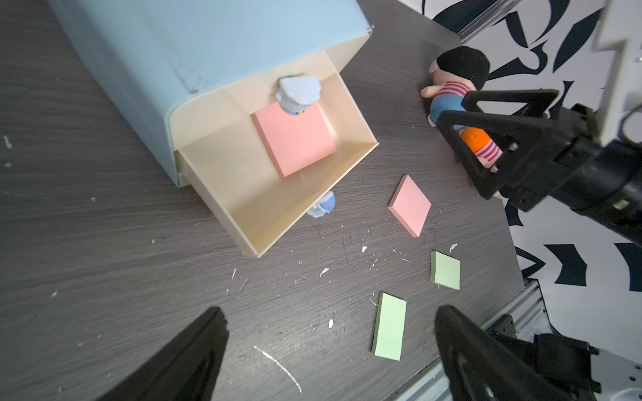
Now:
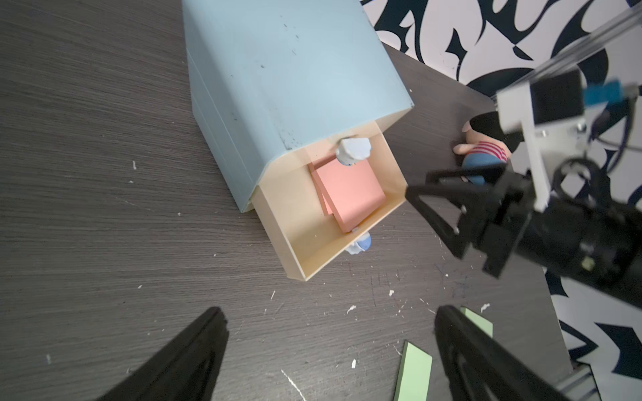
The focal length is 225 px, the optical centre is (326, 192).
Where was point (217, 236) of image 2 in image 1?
[152, 219]
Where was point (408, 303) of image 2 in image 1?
[381, 256]
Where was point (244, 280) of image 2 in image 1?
[197, 263]
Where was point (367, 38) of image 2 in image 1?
out of view
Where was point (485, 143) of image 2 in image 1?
[452, 83]
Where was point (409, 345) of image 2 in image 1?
[384, 295]
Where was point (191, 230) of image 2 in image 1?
[115, 216]
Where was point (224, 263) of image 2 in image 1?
[168, 249]
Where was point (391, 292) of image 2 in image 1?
[364, 248]
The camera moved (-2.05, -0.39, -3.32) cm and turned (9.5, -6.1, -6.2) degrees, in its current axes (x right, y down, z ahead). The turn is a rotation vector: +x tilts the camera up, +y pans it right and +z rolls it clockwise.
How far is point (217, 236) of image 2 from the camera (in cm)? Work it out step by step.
Same point in image 1: (152, 219)
Lens distortion: small
Corrected for the turn = (152, 219) rotated by (-9.5, 6.1, 6.2) degrees = (180, 237)
Disparity in x = 180 - 217 = -37 px
Pixels from centre = 180 - 326 = -146 px
Depth = (focal length * move right - pixels from centre * move ahead) / disparity = (225 * (-2.05) - (-146) * (-3.32)) / (-37) = (-461.25 - 484.72) / (-37) = -945.97 / (-37) = 25.6 cm
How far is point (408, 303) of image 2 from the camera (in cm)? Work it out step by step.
Same point in image 1: (381, 256)
Lens distortion: small, but non-square pixels can throw off triangulation
Depth by eye: about 35.7 cm
